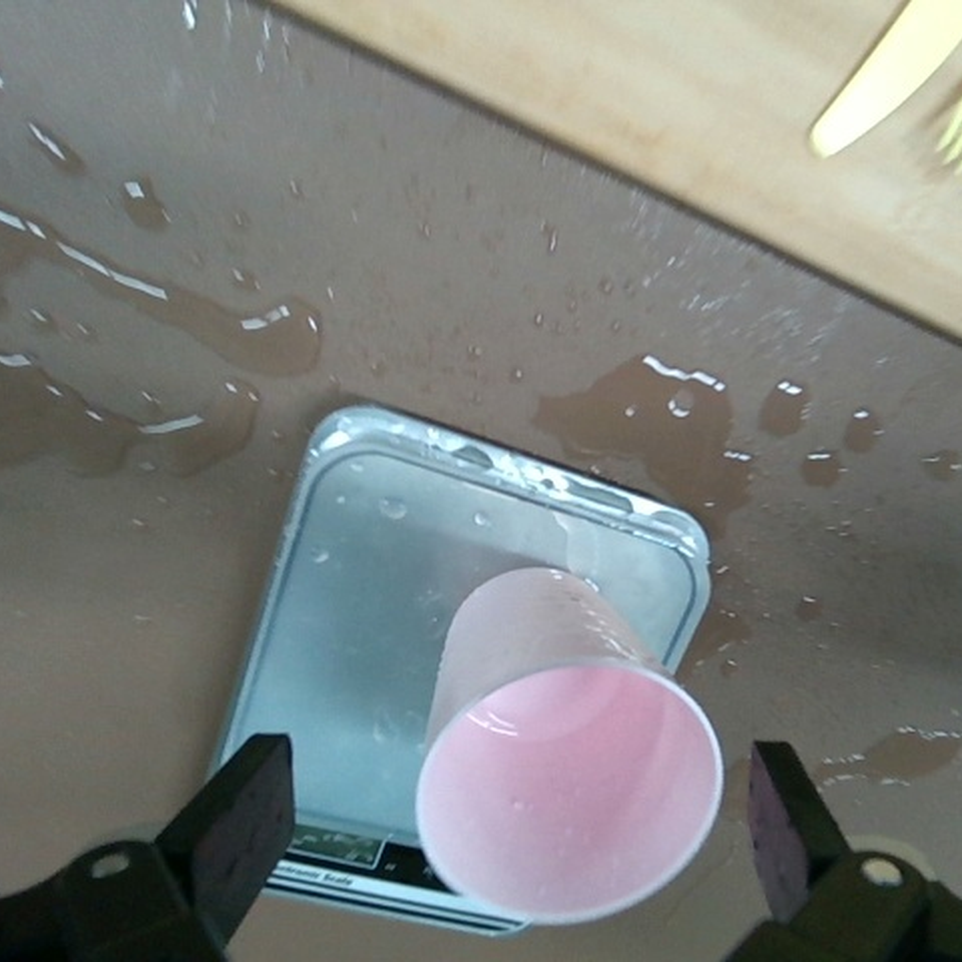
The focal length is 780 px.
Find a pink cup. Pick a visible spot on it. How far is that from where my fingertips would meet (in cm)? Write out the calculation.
Where the fingertips would meet: at (522, 783), depth ≈ 16.4 cm
Pink cup: at (572, 766), depth ≈ 24.3 cm
Ahead = object depth - fingertip depth = 24.3 - 16.4 = 7.9 cm
Right of the fingertips ≈ 1.1 cm
Down from the fingertips ≈ 2.5 cm
Straight-line distance = √(ahead² + right² + down²) = √(7.9² + 1.1² + 2.5²) = 8.4 cm
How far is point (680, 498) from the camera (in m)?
0.300
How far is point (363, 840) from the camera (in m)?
0.296
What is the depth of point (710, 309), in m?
0.279
